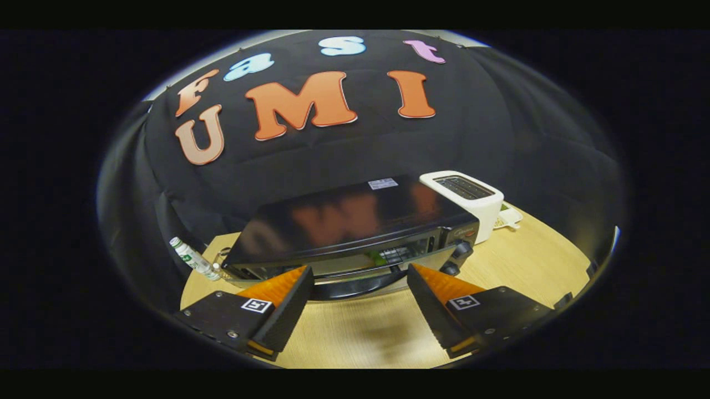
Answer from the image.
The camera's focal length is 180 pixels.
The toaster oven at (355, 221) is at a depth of 24.2 cm.
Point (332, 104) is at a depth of 51.9 cm.
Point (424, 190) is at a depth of 29.4 cm.
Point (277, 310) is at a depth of 7.7 cm.
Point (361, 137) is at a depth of 59.3 cm.
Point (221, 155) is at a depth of 55.4 cm.
